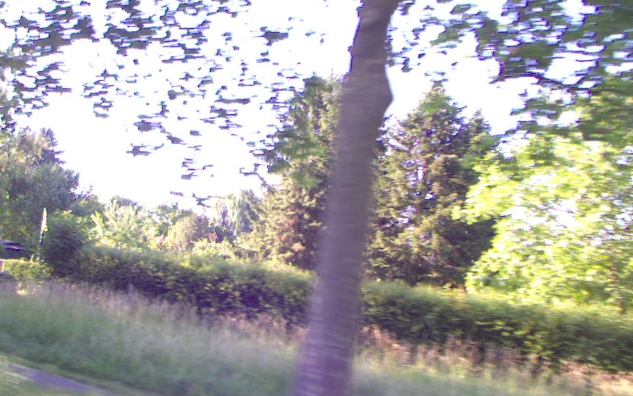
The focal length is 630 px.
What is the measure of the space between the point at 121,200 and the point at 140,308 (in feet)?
185

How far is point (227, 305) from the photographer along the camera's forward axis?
851 inches

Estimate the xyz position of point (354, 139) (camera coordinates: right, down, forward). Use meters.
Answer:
(0.32, -0.49, 5.83)

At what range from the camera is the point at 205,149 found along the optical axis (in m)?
8.92

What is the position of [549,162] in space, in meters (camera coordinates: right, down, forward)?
(3.62, -0.50, 10.77)

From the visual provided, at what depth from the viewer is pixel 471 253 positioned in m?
37.7

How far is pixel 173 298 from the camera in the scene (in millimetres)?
22583

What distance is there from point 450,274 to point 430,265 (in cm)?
295

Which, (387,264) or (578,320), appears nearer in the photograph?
(578,320)

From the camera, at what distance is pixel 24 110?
9.10 meters

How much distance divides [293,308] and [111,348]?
693 centimetres

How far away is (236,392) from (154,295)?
11.1 m

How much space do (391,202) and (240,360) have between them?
21.8 meters

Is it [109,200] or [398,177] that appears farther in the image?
[109,200]

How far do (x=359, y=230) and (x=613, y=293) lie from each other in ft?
53.2

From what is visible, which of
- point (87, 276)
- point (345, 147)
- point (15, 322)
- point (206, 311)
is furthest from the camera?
point (87, 276)

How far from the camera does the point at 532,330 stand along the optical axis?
1737 centimetres

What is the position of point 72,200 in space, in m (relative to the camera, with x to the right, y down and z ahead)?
(-26.28, 0.09, 65.59)

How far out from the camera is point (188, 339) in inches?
675

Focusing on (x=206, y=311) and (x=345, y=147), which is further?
(x=206, y=311)

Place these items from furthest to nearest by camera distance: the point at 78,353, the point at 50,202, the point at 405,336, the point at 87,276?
the point at 50,202 → the point at 87,276 → the point at 405,336 → the point at 78,353

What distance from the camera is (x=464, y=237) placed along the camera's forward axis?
37580 mm

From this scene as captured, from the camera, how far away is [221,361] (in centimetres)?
1479
